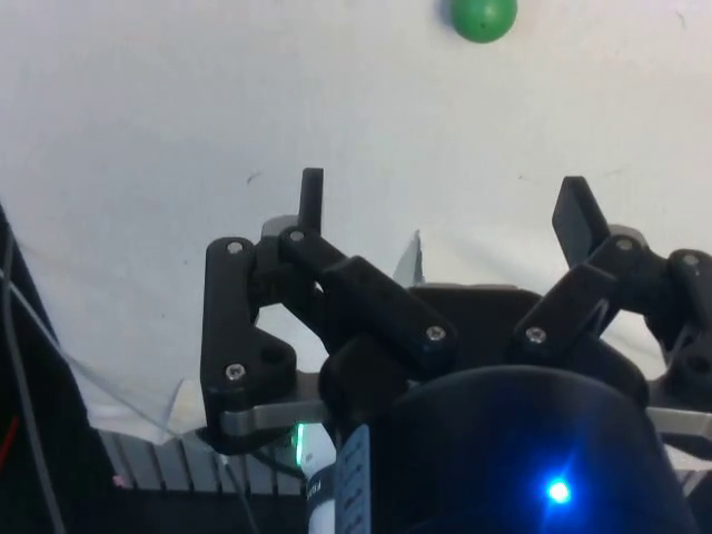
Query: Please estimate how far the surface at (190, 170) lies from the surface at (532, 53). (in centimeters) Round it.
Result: 29cm.
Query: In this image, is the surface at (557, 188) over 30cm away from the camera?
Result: Yes.
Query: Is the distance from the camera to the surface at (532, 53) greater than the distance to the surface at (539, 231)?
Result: No.
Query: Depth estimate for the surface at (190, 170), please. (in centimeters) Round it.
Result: 58cm.
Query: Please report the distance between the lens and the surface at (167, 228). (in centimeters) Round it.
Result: 62cm.
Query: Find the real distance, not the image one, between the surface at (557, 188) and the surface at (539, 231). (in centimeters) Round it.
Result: 5cm.
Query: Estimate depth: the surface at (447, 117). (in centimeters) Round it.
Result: 53cm.
